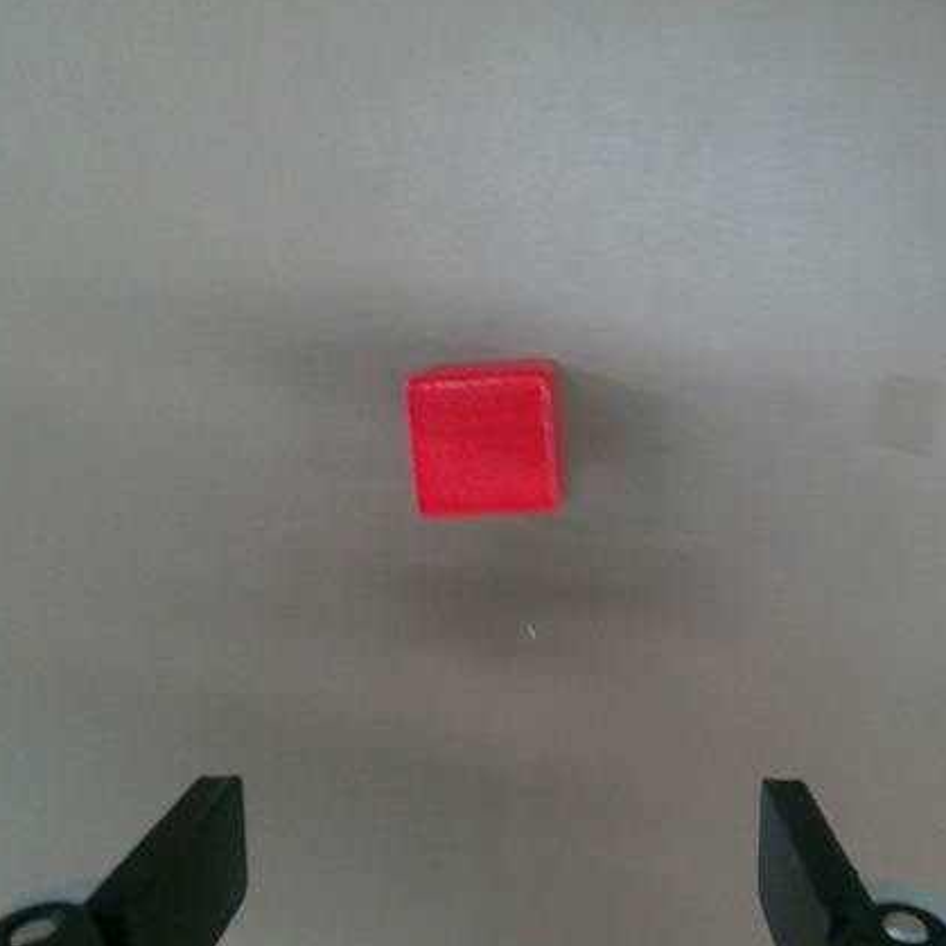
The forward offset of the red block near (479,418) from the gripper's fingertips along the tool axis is 5.9in.
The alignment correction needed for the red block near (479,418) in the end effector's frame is 0.7in left and 2.6in up.
